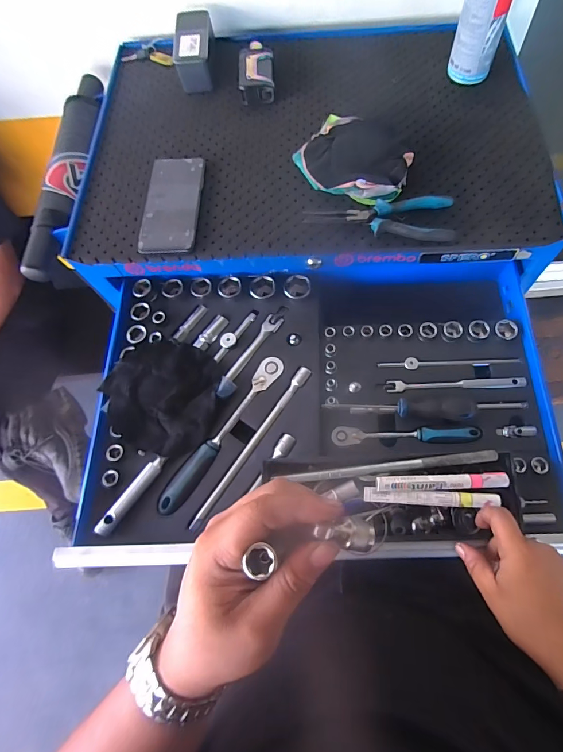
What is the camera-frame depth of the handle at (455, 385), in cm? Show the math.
Opposite edges: (383, 387), (527, 383)
Physical size across the line of sight ≈ 19.6 cm
Apparent size = √((527 - 383)² + (387 - 383)²) = 144 px
Focal length ≈ 380 px
Distance from the camera = focal length · physical size / apparent size = 380 · 19.6 / 144 = 51.7 cm
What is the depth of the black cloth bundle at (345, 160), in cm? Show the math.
Opposite edges: (296, 151), (405, 185)
Physical size across the line of sight ≈ 16.2 cm
Apparent size = √((405 - 296)² + (185 - 151)²) = 114 px
Distance from the camera = focal length · physical size / apparent size = 380 · 16.2 / 114 = 54.0 cm
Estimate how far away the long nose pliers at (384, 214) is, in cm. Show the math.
Opposite edges: (304, 212), (455, 236)
Physical size across the line of sight ≈ 20.4 cm
Apparent size = √((455 - 304)² + (236 - 212)²) = 153 px
Distance from the camera = focal length · physical size / apparent size = 380 · 20.4 / 153 = 50.7 cm
